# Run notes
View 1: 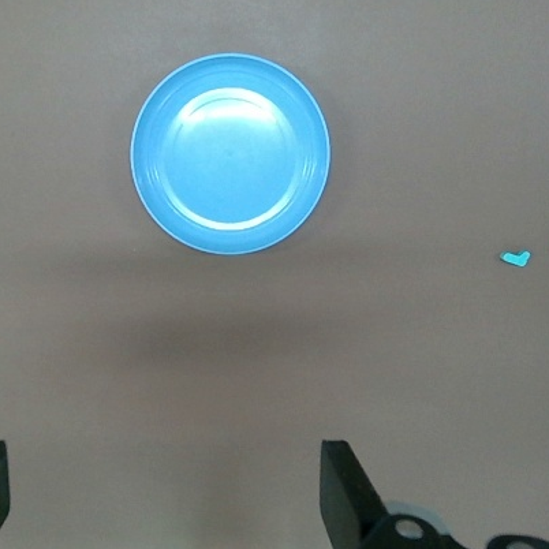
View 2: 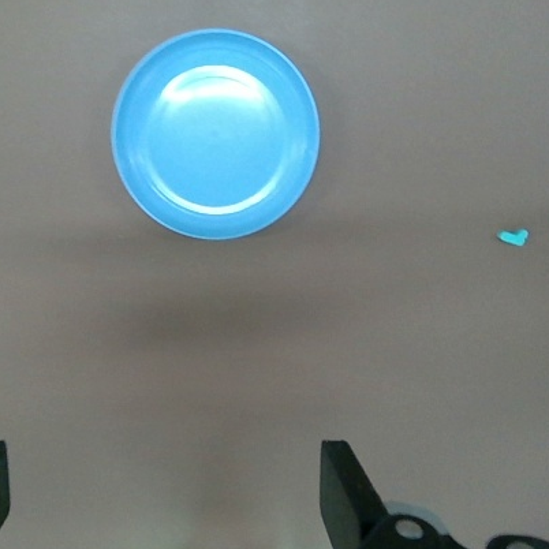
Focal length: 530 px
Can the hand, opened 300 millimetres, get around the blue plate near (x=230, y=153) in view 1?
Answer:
Yes.
